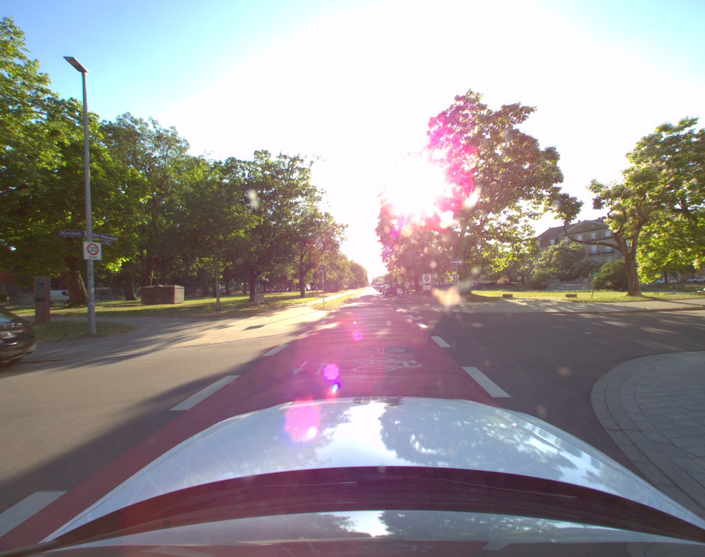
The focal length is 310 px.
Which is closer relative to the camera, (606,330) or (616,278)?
(606,330)

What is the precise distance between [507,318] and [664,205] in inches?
912

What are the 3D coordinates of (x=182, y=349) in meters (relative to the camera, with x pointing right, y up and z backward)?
(-4.60, -1.92, -8.71)

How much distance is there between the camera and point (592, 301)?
17880 millimetres

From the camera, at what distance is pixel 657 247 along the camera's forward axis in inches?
941

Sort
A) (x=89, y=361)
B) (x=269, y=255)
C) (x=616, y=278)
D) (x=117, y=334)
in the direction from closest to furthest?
(x=89, y=361) → (x=117, y=334) → (x=269, y=255) → (x=616, y=278)

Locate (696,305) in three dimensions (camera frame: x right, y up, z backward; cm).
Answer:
(1765, -136, -1446)

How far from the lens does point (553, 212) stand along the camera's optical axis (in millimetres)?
25773

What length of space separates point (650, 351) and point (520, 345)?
254 centimetres

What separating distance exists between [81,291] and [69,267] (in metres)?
1.86

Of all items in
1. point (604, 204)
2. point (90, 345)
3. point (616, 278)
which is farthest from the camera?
point (616, 278)

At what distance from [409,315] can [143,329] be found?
1076 cm

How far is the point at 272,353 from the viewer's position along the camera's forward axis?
7.17m

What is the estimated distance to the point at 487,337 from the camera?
8135 millimetres

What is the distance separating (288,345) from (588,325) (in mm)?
9387

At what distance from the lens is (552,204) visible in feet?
69.5

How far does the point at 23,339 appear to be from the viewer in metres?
7.17

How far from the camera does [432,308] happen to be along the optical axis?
18674 mm

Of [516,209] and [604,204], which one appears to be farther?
[516,209]

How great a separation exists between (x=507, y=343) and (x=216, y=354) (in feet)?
22.9

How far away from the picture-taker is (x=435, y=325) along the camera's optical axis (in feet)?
35.0

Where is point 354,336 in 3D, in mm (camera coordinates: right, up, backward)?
(94, -1718, -9097)
